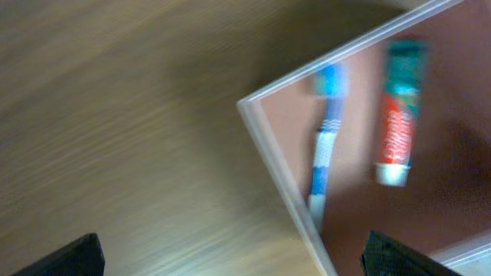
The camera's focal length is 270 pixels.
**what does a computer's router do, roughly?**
Passes data between networks

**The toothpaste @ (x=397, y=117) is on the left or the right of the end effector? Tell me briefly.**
Easy: right.

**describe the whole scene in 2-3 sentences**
A brownish tray with a pale rim sits on a brown wooden surface, filling the right side of the view. Inside it are a thin blue and white item and a red, green and white tube. The image is blurry, and dark gripper tips show at the bottom edge.

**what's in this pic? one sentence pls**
A blurry view of a pale-rimmed tray on a wooden surface, holding a slim blue and white item and a red, green and white tube.

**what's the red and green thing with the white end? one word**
Tube

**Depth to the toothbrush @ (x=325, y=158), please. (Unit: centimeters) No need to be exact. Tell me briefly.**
Looks like 30 centimetres.

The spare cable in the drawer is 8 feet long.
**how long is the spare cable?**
The spare cable is 8 feet long.

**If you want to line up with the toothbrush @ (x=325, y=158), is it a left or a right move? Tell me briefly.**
It's right for the toothbrush @ (x=325, y=158).

